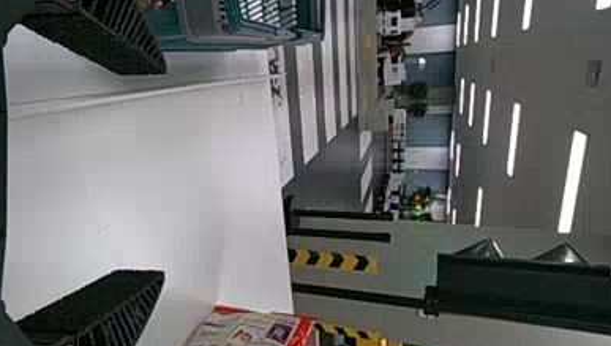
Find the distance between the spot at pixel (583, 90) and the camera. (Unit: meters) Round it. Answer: 3.6
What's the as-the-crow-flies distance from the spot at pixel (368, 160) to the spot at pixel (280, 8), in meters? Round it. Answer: 8.1
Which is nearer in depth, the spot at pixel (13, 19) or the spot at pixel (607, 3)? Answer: spot at pixel (13, 19)
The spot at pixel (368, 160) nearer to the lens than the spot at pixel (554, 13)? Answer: No.
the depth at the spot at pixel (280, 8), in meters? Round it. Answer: 0.5
